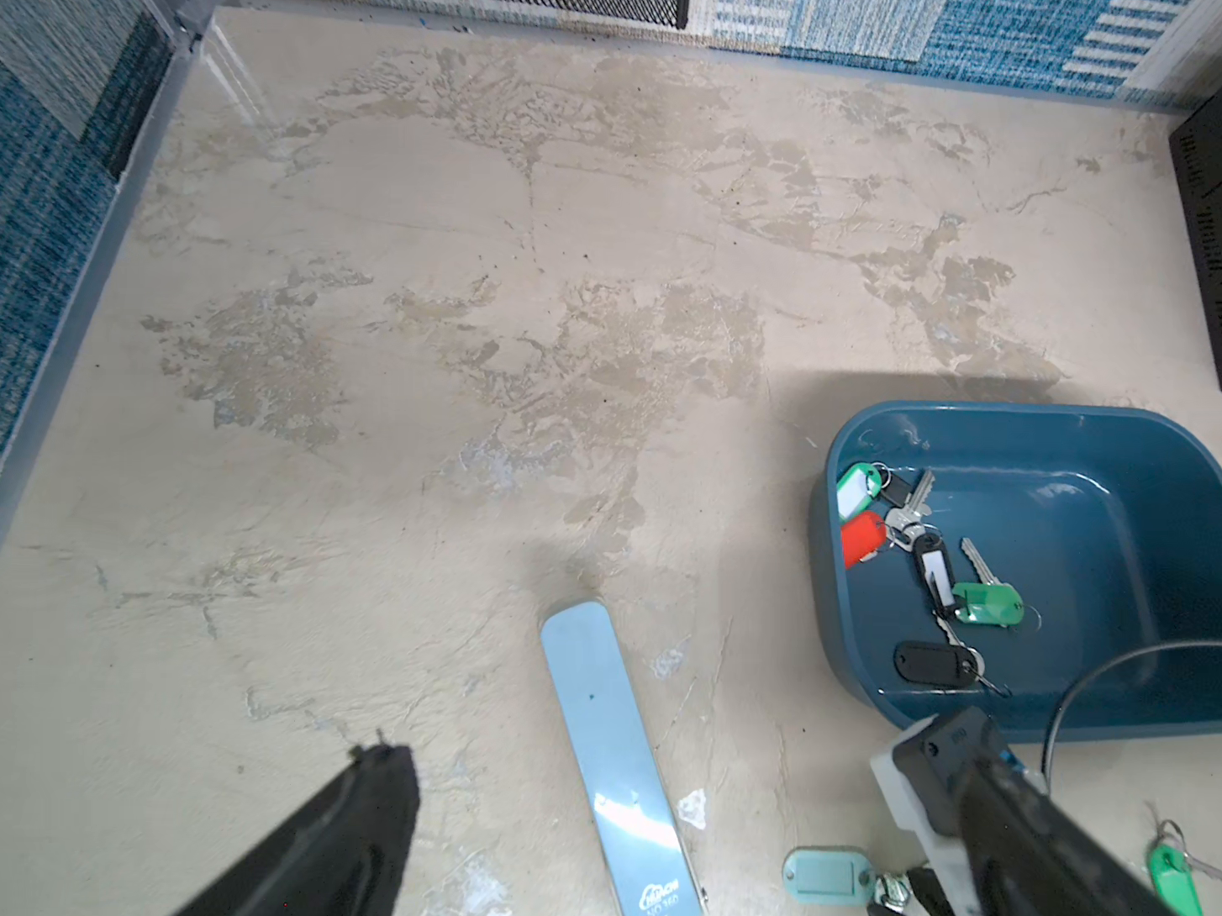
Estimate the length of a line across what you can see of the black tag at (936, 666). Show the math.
True size ~ 4.9 cm
Endpoints: (894, 663), (976, 669)
Size in pixels = sqrt((976 - 894)**2 + (669 - 663)**2) = 82 px
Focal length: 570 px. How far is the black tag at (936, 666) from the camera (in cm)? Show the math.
Distance from the camera = focal length * true size / size in pixels = 570 * 4.9 / 82 = 34.1 cm
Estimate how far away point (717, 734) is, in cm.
30.9
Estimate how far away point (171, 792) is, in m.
0.27
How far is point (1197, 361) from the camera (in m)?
0.44
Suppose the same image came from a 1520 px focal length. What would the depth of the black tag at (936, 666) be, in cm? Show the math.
Distance from the camera = focal length * true size / size in pixels = 1520 * 4.9 / 82 = 90.8 cm
